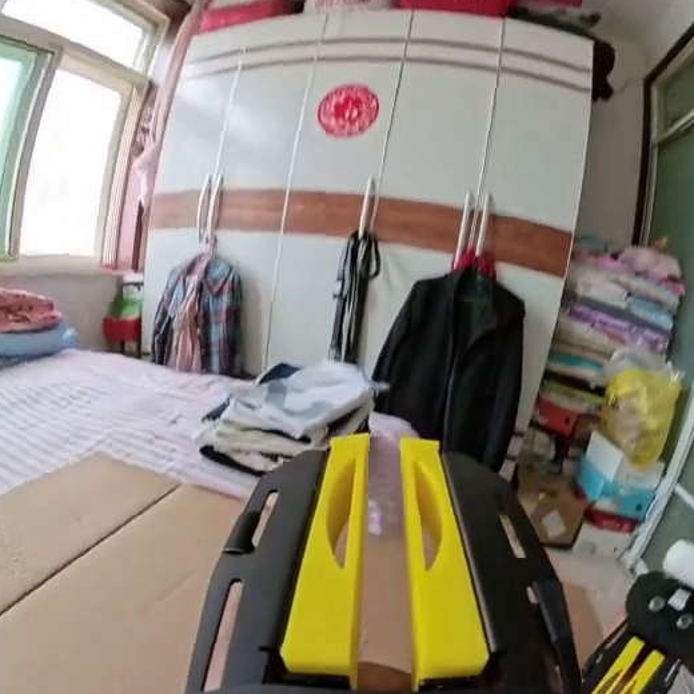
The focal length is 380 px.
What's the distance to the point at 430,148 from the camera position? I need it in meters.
2.221 meters or so.
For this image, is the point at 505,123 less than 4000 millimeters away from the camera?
yes
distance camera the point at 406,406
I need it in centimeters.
I'd estimate 216.9 centimeters.
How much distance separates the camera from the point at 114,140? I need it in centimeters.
I'd estimate 297.7 centimeters.
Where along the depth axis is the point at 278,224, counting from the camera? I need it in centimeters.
It's roughly 253.2 centimeters from the lens.
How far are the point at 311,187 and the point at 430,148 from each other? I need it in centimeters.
They're about 79.1 centimeters apart.
